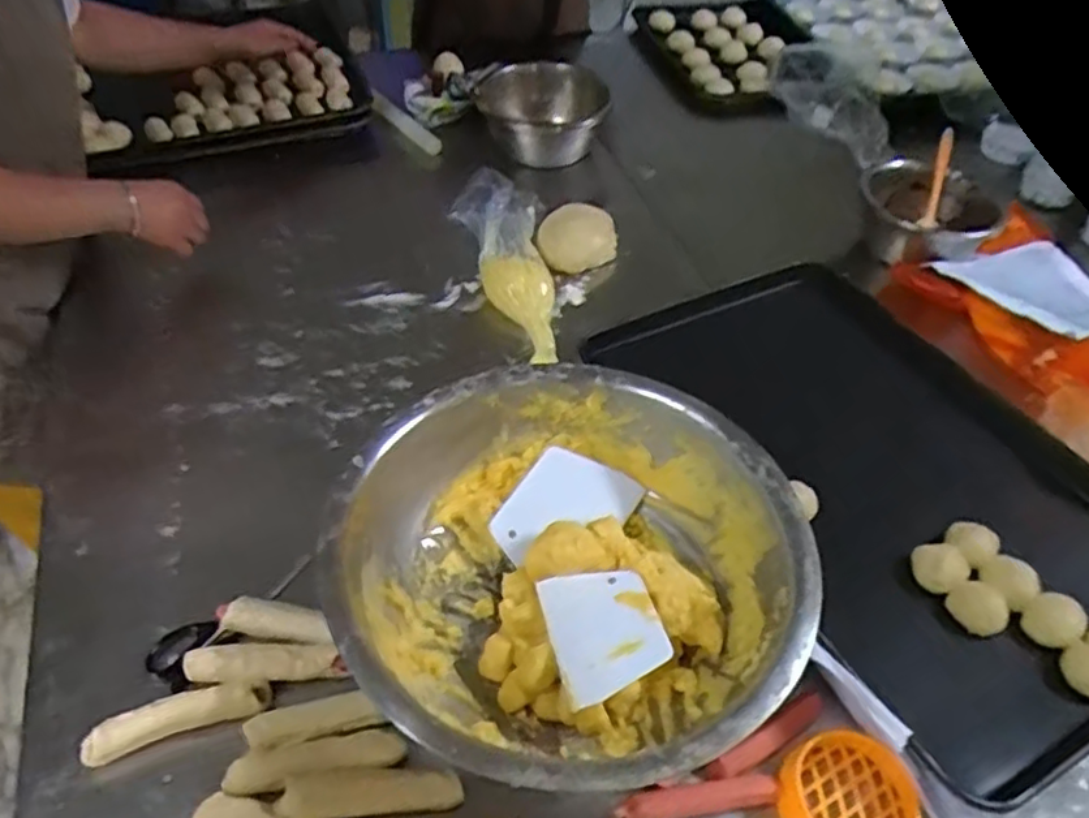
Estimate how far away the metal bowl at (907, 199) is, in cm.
108.6
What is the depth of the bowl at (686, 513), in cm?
65.8
